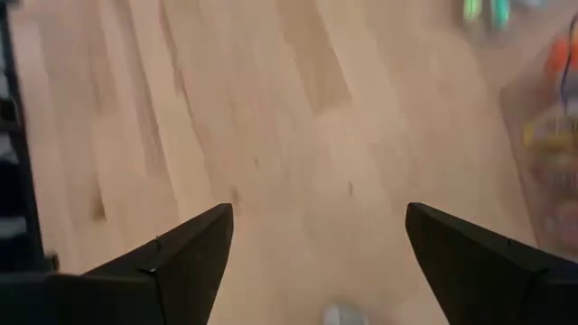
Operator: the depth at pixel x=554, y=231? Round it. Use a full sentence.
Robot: The distance from the camera to pixel x=554, y=231 is 26 cm.
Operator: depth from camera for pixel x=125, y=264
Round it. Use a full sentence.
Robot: The range from the camera to pixel x=125, y=264 is 6 cm.
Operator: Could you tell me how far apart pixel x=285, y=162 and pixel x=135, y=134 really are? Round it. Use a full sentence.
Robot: From pixel x=285, y=162 to pixel x=135, y=134 it is 20 cm.
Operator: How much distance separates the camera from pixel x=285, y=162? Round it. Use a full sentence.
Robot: The distance between the lens and pixel x=285, y=162 is 34 cm.
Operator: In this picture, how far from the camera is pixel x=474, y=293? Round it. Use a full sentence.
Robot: From where the picture was taken, pixel x=474, y=293 is about 7 cm away.
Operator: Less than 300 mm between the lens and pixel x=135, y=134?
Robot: no
